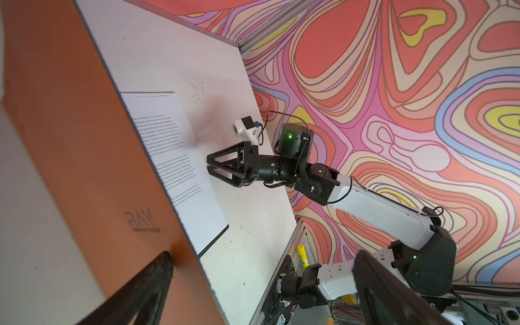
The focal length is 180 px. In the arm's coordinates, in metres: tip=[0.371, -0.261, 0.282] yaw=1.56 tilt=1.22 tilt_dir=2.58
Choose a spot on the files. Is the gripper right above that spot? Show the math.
Files: at (180, 157)
Spot straight below the gripper: (84, 261)
Offset right in the picture ≈ 0.098 m
Offset up in the picture ≈ 0.178 m
Picture right, in the arm's axes = (cos(yaw), sin(yaw)) = (cos(1.56), sin(1.56)) = (0.011, 1.000)
Picture up, in the arm's axes = (-sin(yaw), cos(yaw)) = (-1.000, 0.011)
Move = offset right × picture right + offset up × picture up = 0.098 × (0.011, 1.000) + 0.178 × (-1.000, 0.011) = (-0.177, 0.100) m
Target = tip + move = (0.371, -0.261) + (-0.177, 0.100) = (0.194, -0.161) m
Distance to move = √((-0.177)² + 0.100²) = 0.203 m
Lined up (within 0.02 m)? 0.203 ≥ 0.02, so no
